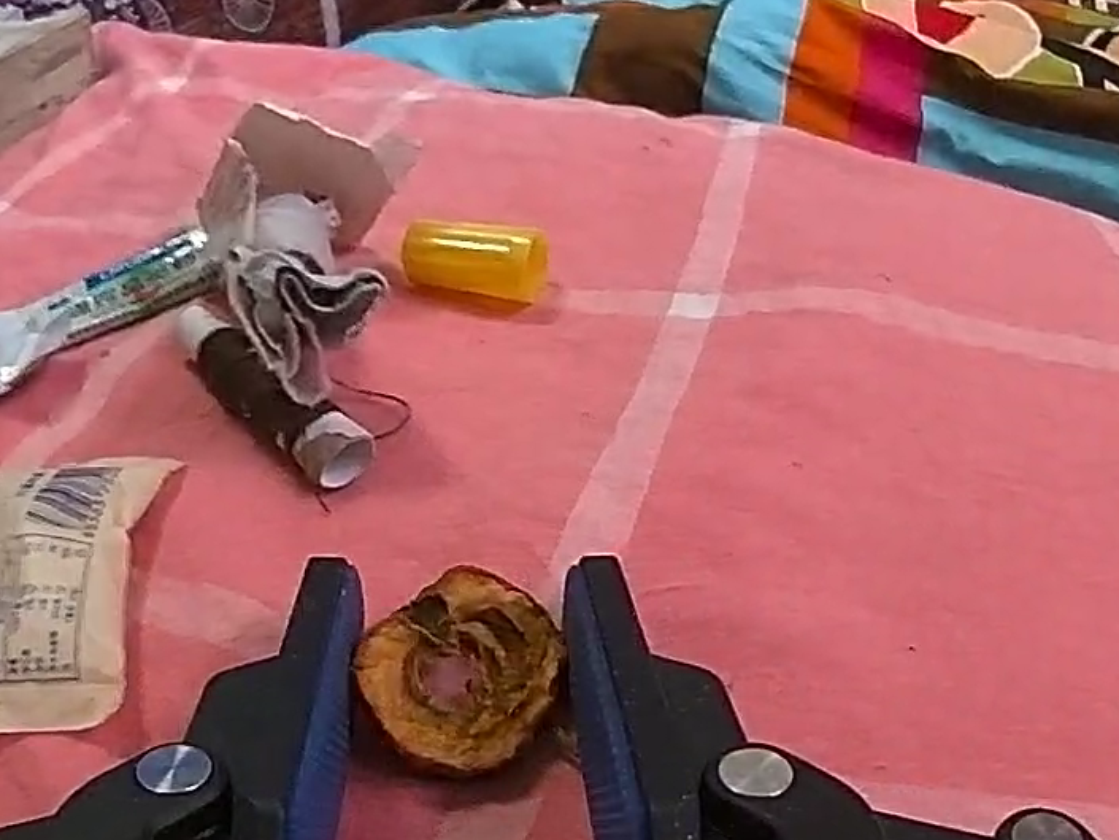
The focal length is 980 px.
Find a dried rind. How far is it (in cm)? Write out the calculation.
Pixel: (457, 686)
Edges: (379, 739), (552, 615)
Apparent size = √((552 − 379)² + (739 − 615)²) = 213 px
Physical size ≈ 2.5 cm
Distance = focal length × physical size / apparent size = 980 × 2.5 / 213 = 11.5 cm
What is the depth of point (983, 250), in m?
0.200
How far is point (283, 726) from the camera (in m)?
0.085
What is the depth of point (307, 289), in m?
0.156
